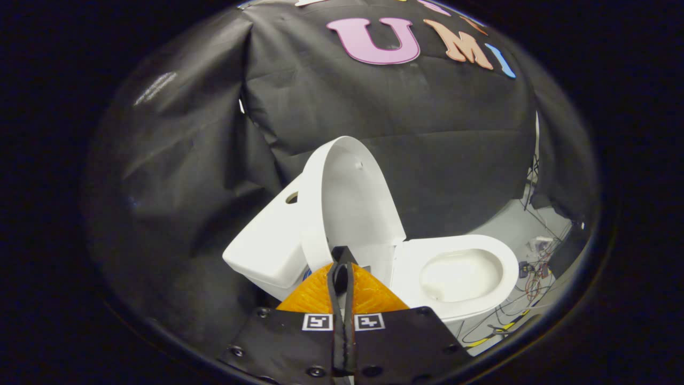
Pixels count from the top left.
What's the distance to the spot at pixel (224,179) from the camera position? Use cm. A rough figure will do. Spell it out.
thirty-two centimetres
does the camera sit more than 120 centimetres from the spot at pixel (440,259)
no
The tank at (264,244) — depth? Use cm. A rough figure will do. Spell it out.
twenty centimetres
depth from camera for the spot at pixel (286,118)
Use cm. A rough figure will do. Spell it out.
fifty-one centimetres
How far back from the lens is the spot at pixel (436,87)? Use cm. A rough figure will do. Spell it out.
forty-four centimetres
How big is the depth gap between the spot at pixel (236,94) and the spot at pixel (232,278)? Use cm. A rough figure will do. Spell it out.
eight centimetres
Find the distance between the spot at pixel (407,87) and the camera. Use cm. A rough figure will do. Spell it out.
forty-five centimetres
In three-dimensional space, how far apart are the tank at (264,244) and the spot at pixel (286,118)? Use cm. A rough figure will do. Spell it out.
fifty centimetres
